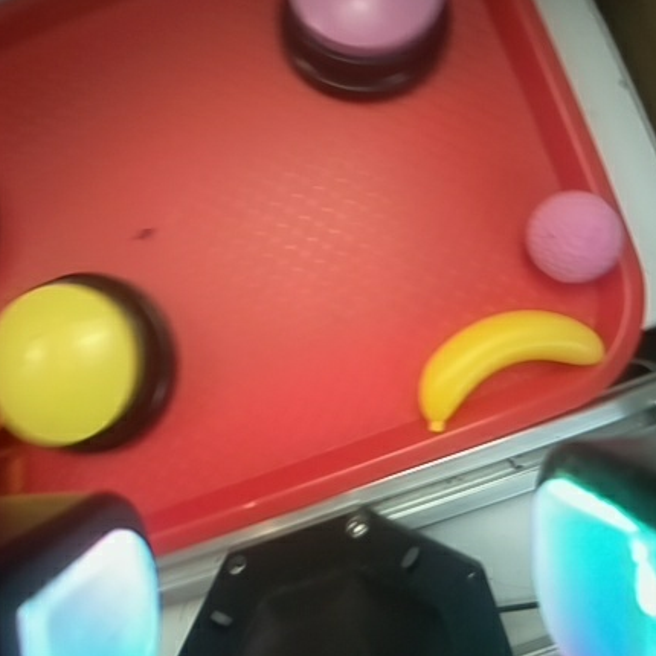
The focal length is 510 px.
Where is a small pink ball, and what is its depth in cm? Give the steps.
Pixel: (572, 237)
Endpoints: (525, 237), (624, 237)
Size in the image = 624 - 525 = 99 px
Actual size ≈ 4.3 cm
Distance = focal length × actual size / size in the image = 510 × 4.3 / 99 = 22.2 cm
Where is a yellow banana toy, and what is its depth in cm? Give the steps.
Pixel: (507, 360)
Endpoints: (418, 394), (582, 323)
Size in the image = √((582 - 418)² + (394 - 323)²) = 179 px
Actual size ≈ 8.2 cm
Distance = focal length × actual size / size in the image = 510 × 8.2 / 179 = 23.4 cm
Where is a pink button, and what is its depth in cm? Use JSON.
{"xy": [366, 20], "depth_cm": 21.8}
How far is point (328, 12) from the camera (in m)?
0.217
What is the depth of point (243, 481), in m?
0.248
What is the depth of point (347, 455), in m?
0.242
